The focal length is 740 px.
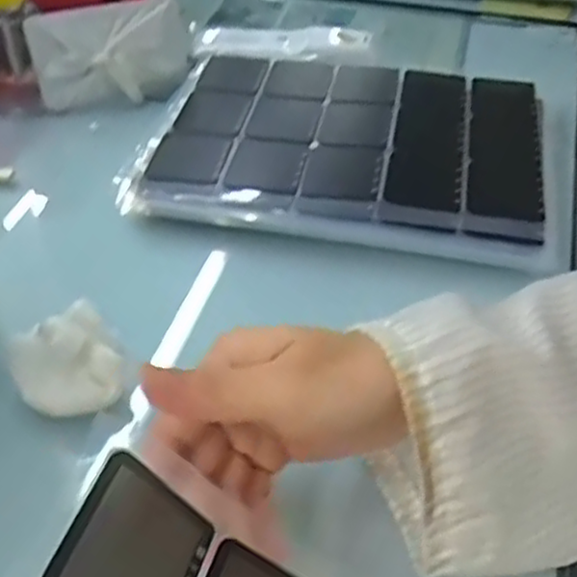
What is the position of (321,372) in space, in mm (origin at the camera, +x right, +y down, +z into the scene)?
(13, 32, 284)

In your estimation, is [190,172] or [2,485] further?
[190,172]

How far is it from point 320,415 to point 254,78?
37.2 cm

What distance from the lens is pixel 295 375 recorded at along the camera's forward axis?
282mm

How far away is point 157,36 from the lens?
583 millimetres

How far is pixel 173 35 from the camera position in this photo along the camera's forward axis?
1.961 feet

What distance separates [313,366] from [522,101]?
0.351 m

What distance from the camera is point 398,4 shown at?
72.8 centimetres

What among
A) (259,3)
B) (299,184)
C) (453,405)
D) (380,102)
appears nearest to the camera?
(453,405)

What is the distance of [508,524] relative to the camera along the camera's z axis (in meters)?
0.296

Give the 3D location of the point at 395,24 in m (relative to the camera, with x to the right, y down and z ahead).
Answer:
(0.108, -0.265, 0.739)

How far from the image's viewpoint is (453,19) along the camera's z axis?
71.3 centimetres

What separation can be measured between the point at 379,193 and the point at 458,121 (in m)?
0.114

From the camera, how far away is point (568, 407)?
30.2cm

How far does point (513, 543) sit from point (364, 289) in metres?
0.203

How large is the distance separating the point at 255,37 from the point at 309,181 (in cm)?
21.3

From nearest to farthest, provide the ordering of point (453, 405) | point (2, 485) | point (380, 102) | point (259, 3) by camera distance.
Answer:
point (453, 405), point (2, 485), point (380, 102), point (259, 3)

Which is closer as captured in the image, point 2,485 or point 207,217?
point 2,485

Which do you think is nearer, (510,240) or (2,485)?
(2,485)

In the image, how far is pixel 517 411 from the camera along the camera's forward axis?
0.297 meters

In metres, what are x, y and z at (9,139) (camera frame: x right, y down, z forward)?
(-0.215, -0.115, 0.575)

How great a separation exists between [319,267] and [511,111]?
197mm

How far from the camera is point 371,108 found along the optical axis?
0.540m
